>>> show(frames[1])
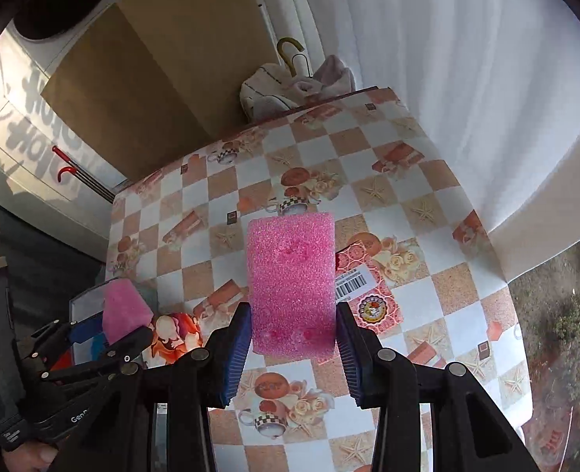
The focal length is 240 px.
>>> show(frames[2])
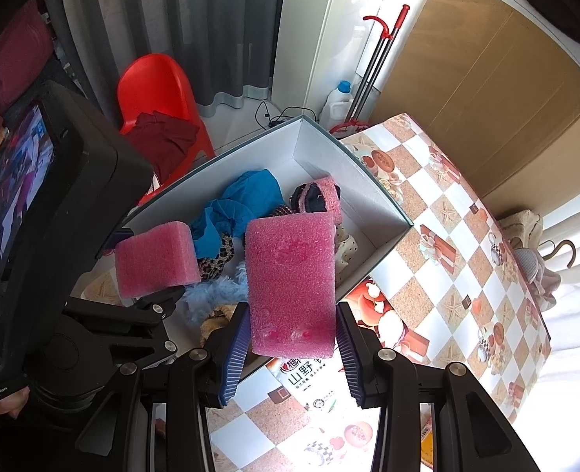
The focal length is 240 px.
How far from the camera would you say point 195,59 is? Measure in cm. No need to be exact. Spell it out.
Seventy-seven centimetres

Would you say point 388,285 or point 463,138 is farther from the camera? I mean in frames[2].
Point 463,138

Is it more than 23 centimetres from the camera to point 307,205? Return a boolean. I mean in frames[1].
True

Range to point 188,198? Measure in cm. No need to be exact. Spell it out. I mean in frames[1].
Forty-eight centimetres

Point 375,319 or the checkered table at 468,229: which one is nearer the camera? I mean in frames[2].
Point 375,319

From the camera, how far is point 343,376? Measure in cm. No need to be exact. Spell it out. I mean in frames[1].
Twenty-eight centimetres

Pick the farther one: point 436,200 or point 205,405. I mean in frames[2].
Point 436,200

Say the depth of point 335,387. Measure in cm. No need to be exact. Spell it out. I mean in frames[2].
Twenty-one centimetres

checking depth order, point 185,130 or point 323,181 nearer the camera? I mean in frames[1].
Point 323,181

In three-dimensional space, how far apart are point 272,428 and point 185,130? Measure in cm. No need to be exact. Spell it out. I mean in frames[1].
Seventy-five centimetres

